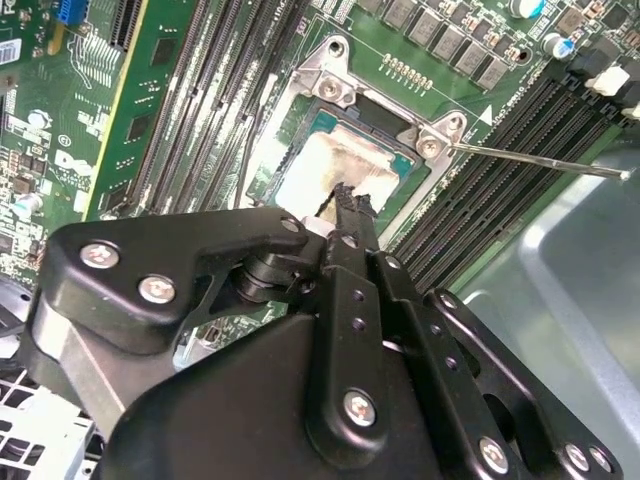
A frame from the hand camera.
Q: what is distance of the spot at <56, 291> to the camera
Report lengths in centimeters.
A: 6.4
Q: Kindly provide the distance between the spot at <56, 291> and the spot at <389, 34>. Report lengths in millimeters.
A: 132
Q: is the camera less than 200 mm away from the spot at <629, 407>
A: yes
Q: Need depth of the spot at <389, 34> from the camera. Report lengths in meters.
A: 0.141
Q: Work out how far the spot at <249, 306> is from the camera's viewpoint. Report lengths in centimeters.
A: 10.7
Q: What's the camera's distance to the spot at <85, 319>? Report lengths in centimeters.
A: 6.5
